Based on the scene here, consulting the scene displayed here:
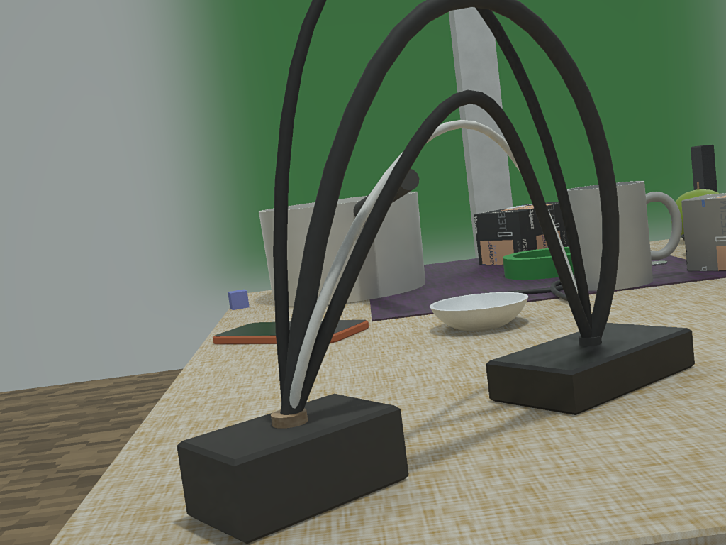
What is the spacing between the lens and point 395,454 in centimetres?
42.5

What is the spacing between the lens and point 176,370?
5.617 m

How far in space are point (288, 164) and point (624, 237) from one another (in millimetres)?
547

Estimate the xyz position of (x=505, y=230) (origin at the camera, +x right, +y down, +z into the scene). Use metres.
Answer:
(0.191, -0.057, 1.196)

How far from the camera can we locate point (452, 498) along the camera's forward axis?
0.400 m

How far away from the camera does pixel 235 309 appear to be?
3.647 ft

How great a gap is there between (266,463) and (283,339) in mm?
63

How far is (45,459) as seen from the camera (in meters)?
3.976

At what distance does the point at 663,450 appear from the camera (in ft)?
1.403

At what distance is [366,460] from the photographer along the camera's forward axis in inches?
16.33

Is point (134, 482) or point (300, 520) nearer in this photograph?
point (300, 520)

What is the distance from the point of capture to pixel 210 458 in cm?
38.7

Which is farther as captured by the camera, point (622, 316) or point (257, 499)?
point (622, 316)

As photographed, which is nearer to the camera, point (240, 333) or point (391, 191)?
point (391, 191)

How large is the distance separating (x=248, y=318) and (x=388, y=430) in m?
0.621

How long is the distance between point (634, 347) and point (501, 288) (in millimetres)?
466

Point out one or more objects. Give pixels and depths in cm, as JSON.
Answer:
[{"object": "box", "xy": [513, 232], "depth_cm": 118.8}, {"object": "bowl", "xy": [480, 316], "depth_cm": 75.6}]

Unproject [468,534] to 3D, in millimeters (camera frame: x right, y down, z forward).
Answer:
(42, 105, 359)
